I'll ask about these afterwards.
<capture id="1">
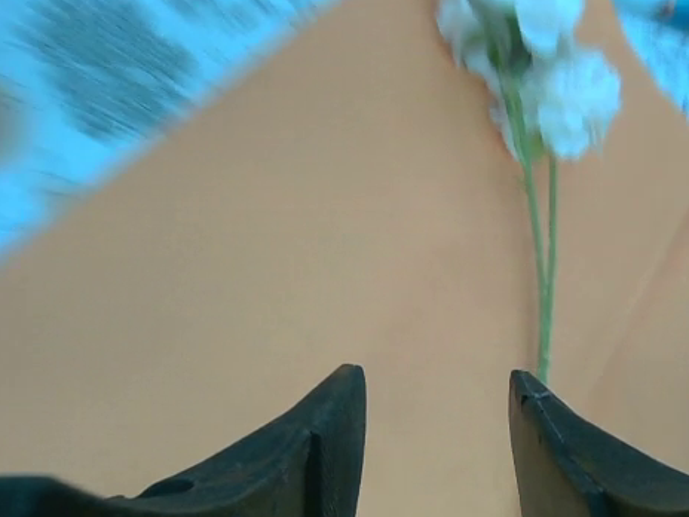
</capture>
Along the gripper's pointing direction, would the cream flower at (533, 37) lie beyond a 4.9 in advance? yes
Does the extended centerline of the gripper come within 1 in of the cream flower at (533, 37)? no
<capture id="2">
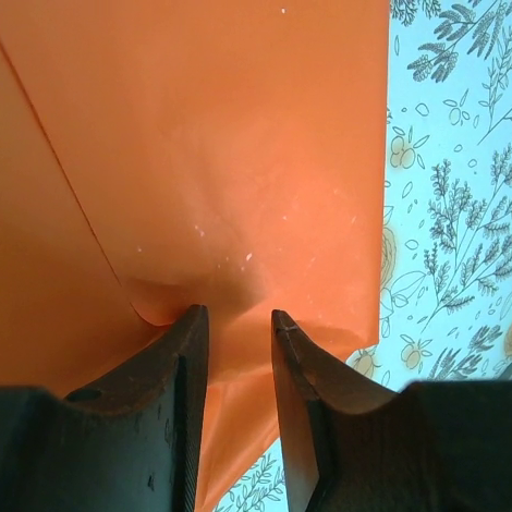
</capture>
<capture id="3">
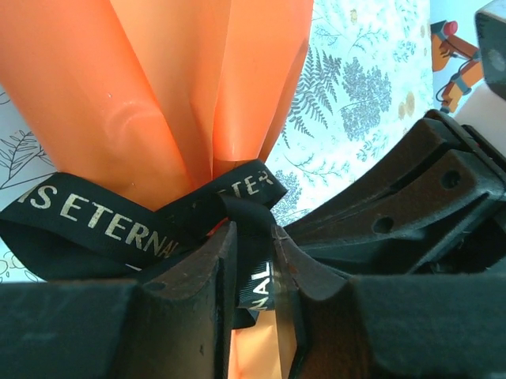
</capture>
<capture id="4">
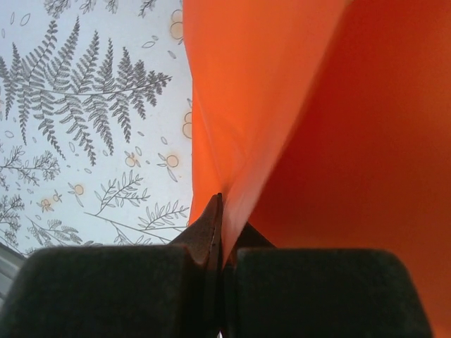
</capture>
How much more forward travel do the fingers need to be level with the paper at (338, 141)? 1.0 in
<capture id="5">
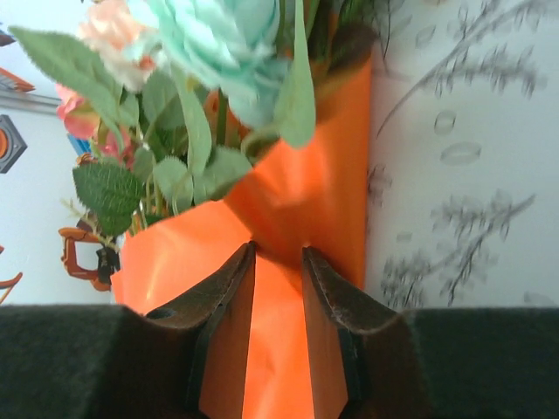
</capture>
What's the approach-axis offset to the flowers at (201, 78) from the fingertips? 1.0 in
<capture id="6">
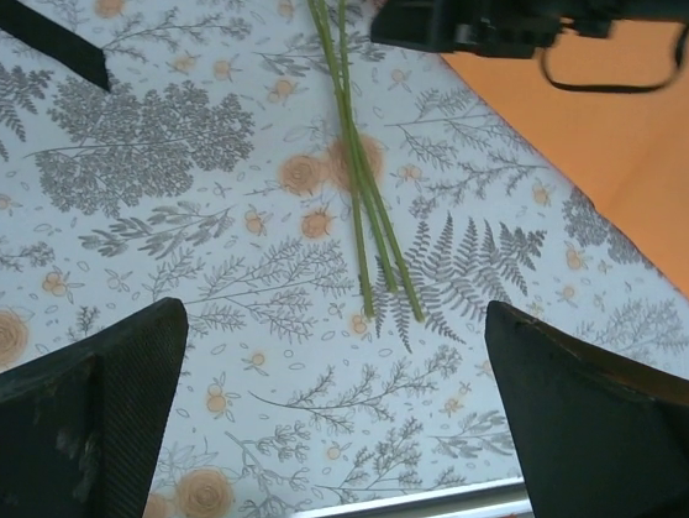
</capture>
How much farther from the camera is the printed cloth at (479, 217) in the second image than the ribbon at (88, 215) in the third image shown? 4.4 in
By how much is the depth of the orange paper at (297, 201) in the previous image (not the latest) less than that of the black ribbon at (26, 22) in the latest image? 8.4 in
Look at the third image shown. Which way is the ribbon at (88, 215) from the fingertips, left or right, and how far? 2.5 in left
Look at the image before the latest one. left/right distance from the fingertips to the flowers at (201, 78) 1.0 in left
